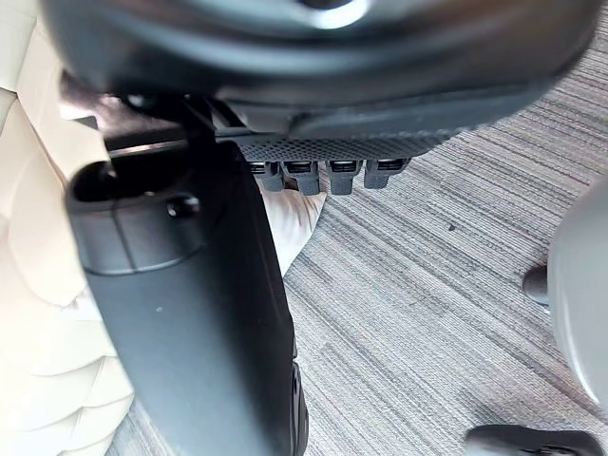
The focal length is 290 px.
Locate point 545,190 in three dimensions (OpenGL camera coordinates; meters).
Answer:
(0.413, 0.077, -0.501)

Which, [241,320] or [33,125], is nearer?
[241,320]

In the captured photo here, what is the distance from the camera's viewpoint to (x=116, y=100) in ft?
0.151

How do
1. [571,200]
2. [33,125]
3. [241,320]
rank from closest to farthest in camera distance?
[241,320] < [571,200] < [33,125]

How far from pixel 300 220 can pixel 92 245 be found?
61.6 cm

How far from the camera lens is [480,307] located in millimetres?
540

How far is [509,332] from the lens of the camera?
51.8 centimetres

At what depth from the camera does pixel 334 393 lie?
66.4 cm

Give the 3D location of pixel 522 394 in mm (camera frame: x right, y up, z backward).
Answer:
(372, -283, -502)

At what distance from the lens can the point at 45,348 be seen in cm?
60.0

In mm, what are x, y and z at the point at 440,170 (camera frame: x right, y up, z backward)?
(265, 130, -586)

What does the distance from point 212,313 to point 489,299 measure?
0.607 m

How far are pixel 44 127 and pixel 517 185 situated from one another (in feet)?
3.117

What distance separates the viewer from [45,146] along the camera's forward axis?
588mm

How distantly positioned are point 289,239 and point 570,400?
581 millimetres

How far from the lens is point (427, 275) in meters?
0.586

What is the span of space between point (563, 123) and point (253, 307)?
661mm

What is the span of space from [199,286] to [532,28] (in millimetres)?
64

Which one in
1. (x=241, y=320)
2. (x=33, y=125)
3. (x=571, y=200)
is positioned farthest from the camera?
(x=33, y=125)

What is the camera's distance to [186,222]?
0.148 ft

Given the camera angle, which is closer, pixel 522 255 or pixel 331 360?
pixel 522 255

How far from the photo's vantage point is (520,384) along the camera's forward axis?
1.656 ft

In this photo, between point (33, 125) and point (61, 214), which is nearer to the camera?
point (61, 214)
